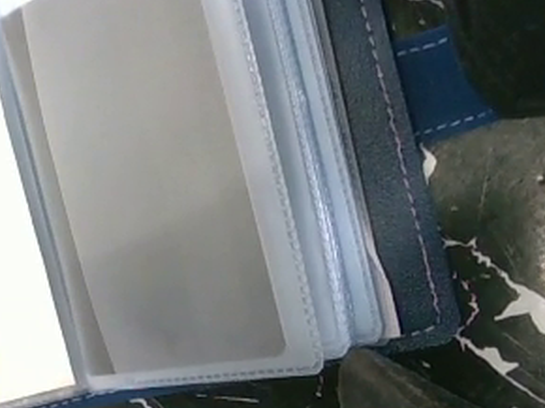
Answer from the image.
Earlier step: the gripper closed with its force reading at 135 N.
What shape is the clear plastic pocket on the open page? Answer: Rectangular with rounded corners
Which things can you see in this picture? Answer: A blue card holder with clear plastic sleeves, a dark marbled surface, dark gripper parts
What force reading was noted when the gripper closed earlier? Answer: The force reading was 135 N when the gripper closed.
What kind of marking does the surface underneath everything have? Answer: Irregular white, vein-like streaks on black
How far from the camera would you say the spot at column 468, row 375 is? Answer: 16.3 centimeters
